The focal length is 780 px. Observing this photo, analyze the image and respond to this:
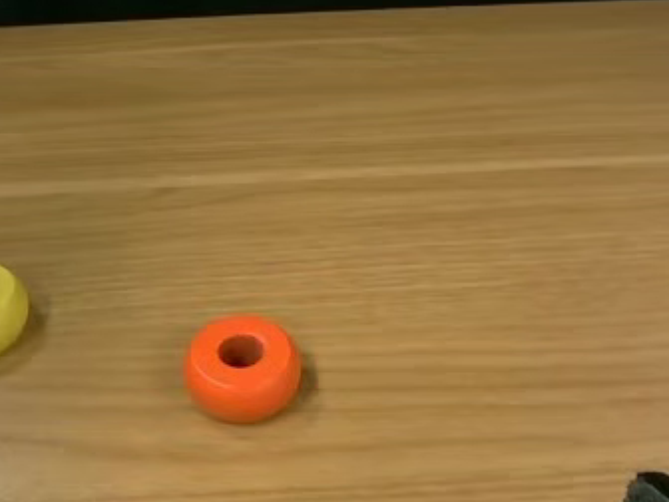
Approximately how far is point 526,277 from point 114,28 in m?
0.378

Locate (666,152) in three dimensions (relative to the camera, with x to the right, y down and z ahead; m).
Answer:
(0.181, -0.055, 0.446)

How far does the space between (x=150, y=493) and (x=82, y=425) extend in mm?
41

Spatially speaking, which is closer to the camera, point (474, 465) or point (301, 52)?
point (474, 465)

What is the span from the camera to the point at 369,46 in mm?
553

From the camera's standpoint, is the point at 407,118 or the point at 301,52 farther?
the point at 301,52

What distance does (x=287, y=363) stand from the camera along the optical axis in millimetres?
283

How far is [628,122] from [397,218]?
173 mm

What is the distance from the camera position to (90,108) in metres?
0.471

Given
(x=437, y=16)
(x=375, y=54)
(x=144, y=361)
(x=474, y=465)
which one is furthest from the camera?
(x=437, y=16)

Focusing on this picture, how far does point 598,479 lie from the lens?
27.5 cm

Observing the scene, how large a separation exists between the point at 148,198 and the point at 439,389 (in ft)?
0.602

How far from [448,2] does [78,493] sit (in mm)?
546

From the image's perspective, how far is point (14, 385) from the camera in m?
0.293

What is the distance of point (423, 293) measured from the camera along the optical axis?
0.345 meters

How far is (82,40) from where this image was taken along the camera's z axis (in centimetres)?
55.4

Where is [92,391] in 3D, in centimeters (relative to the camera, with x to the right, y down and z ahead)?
(-9.4, 5.5, 29.3)

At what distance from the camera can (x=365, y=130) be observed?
1.501 ft

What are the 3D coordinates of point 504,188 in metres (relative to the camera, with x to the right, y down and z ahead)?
(0.087, -0.033, 0.413)

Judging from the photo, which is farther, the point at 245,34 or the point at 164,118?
the point at 245,34

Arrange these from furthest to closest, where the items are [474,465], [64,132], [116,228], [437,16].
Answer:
[437,16]
[64,132]
[116,228]
[474,465]

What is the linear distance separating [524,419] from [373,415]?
2.16 inches

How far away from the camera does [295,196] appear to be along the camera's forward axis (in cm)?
40.2
